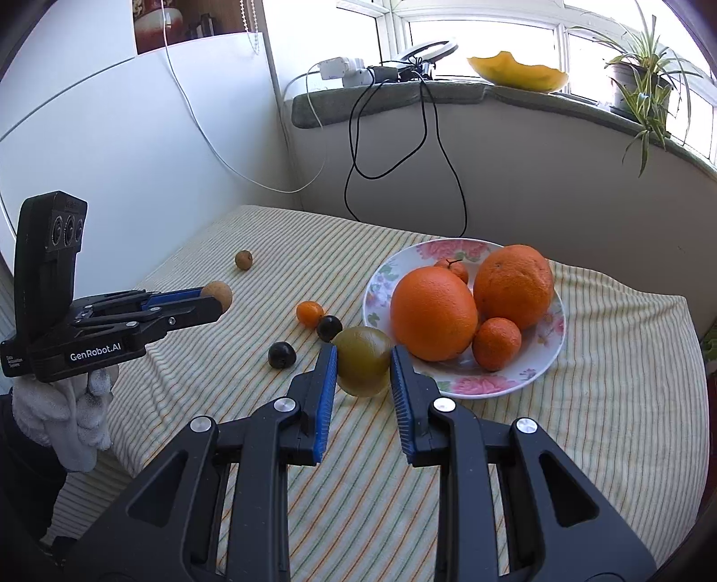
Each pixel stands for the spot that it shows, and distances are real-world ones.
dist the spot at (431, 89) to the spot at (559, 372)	0.447 meters
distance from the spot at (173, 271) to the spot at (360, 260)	0.315 meters
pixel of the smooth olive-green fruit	(363, 361)
